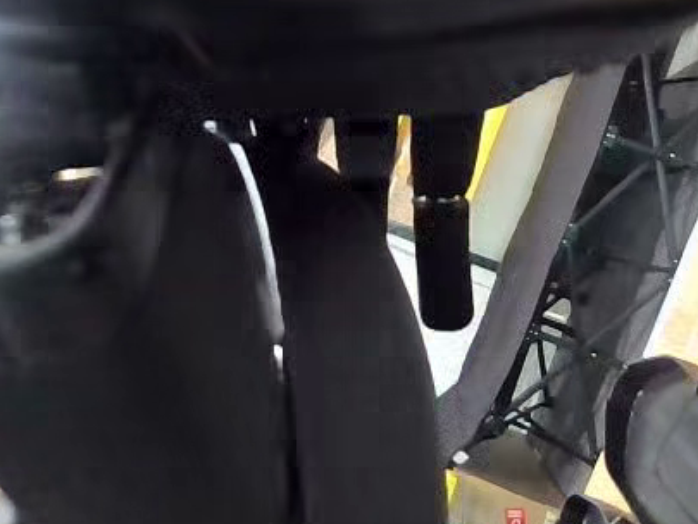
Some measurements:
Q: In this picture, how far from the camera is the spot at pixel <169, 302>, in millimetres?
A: 53mm.
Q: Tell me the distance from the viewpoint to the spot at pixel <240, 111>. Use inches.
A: 2.6in.
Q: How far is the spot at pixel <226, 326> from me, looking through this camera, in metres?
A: 0.059m.
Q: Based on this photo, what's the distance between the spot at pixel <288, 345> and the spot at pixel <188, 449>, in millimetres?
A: 18mm.
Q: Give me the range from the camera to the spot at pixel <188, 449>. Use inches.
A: 2.2in.
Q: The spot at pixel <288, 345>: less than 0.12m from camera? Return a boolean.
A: True
